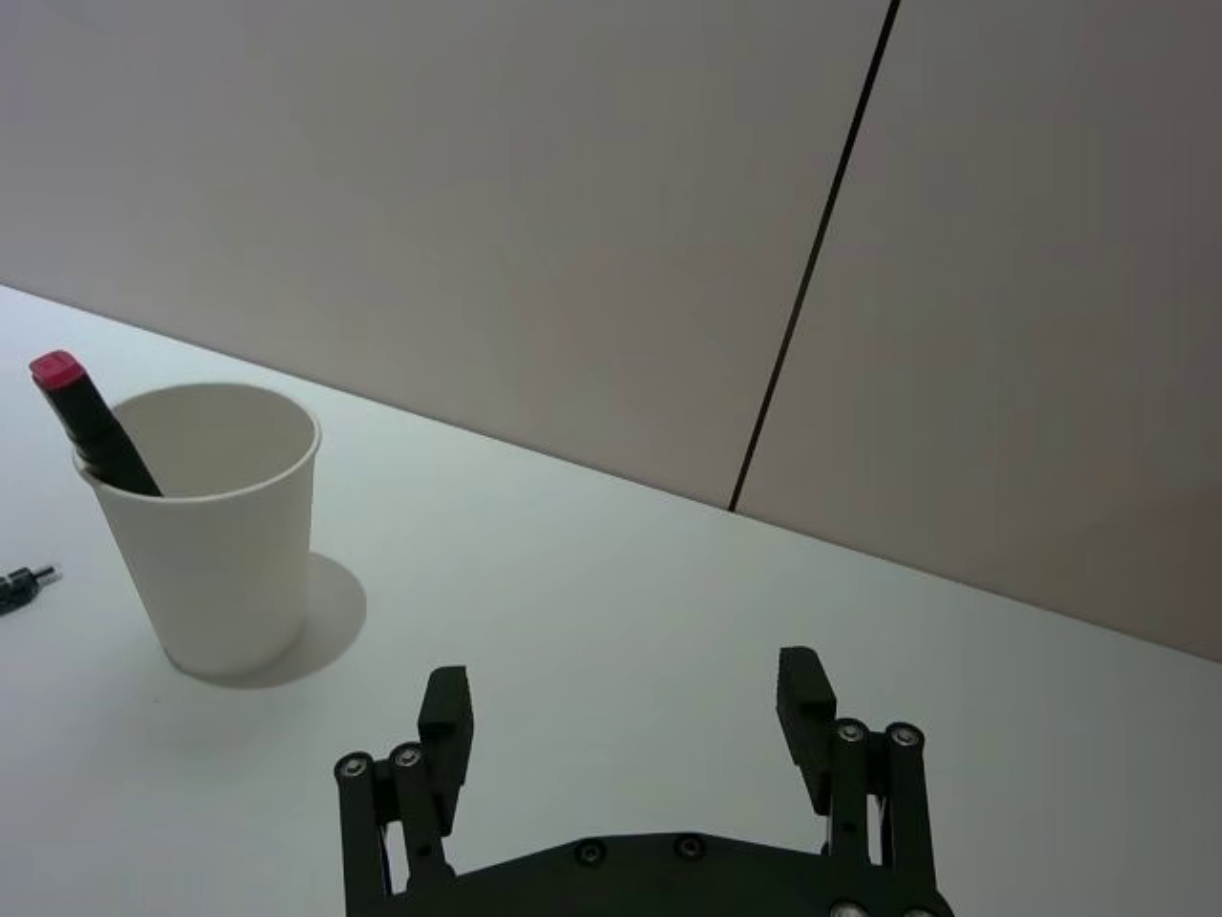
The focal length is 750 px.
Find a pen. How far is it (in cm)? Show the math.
Pixel: (107, 453)
Endpoints: (48, 354), (131, 491)
Size in pixels = √((131 − 48)² + (491 − 354)²) = 160 px
Real size ≈ 5.7 cm
Depth = focal length × real size ÷ size in pixels = 750 × 5.7 ÷ 160 = 26.7 cm
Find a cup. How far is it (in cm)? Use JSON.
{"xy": [214, 549], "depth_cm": 28.6}
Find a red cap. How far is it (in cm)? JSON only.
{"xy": [58, 367], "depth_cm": 24.3}
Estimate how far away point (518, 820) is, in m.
0.319
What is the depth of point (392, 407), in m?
0.549
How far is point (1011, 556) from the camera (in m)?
0.467
